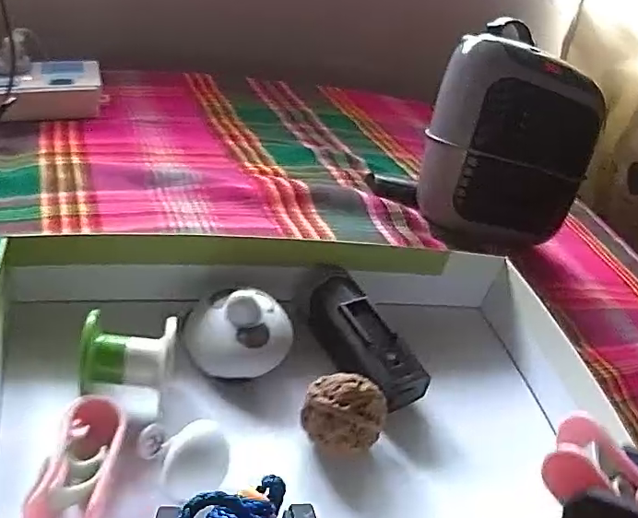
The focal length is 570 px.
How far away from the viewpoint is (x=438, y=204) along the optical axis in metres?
0.358

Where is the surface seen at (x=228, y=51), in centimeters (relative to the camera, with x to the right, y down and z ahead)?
(-9.0, -23.0, 58.9)

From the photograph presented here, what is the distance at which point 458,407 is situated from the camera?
9.38 inches

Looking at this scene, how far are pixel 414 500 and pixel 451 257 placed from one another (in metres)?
0.125

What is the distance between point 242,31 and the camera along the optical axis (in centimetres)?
58.6

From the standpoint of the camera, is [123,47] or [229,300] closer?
[229,300]

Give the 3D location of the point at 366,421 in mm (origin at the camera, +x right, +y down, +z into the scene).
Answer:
(17, 55, 188)

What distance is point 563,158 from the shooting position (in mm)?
347

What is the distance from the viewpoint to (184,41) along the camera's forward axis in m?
0.567

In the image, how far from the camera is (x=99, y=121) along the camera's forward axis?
38.8cm

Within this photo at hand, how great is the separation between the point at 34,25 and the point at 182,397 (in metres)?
0.476

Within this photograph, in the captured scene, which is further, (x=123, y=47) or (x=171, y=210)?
(x=123, y=47)

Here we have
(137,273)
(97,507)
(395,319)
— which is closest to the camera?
(97,507)

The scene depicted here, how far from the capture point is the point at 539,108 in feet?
1.072

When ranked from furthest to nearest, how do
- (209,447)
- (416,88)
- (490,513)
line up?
(416,88) → (490,513) → (209,447)

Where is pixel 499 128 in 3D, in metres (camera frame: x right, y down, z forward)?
(0.110, -0.082, 0.330)

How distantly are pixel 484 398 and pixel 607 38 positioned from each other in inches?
26.27

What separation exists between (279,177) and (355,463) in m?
0.211

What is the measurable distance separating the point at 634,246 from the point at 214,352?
827 millimetres

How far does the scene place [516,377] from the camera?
26.7 cm

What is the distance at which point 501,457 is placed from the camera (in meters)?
0.221

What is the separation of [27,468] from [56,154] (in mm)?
233

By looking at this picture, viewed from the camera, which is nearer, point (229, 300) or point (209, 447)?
point (209, 447)
